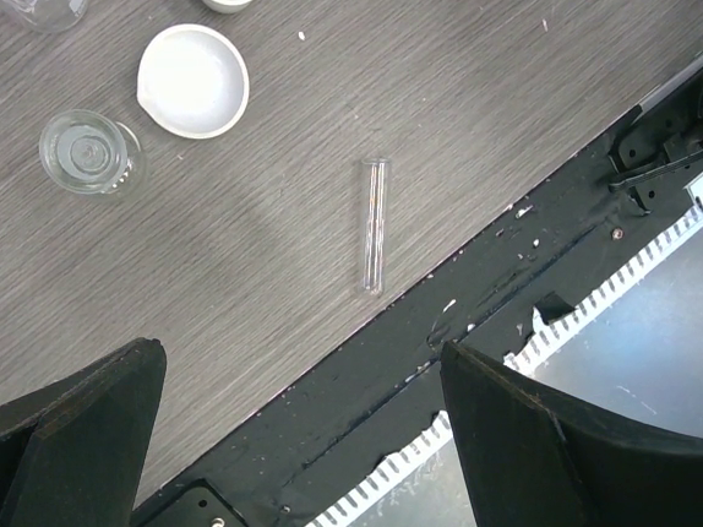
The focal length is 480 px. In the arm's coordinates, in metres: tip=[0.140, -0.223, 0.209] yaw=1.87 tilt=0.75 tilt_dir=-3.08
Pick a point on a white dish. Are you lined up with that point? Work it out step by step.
White dish: at (192, 77)
Going straight down, the gripper lands at: (243, 275)
Error right in the picture ~ -0.031 m
Error up in the picture ~ 0.125 m
Picture right, in the arm's axes = (cos(yaw), sin(yaw)) = (cos(1.87), sin(1.87)) = (-0.295, 0.956)
Picture up, in the arm's axes = (-sin(yaw), cos(yaw)) = (-0.956, -0.295)
Move = error right * picture right + error up * picture up = -0.031 * (-0.295, 0.956) + 0.125 * (-0.956, -0.295) = (-0.110, -0.067) m
New position = tip + move = (0.140, -0.223) + (-0.110, -0.067) = (0.030, -0.290) m
Length of the move = sqrt((-0.110)**2 + (-0.067)**2) = 0.129 m
Lined up (within 0.02 m)? 0.129 >= 0.02, so no
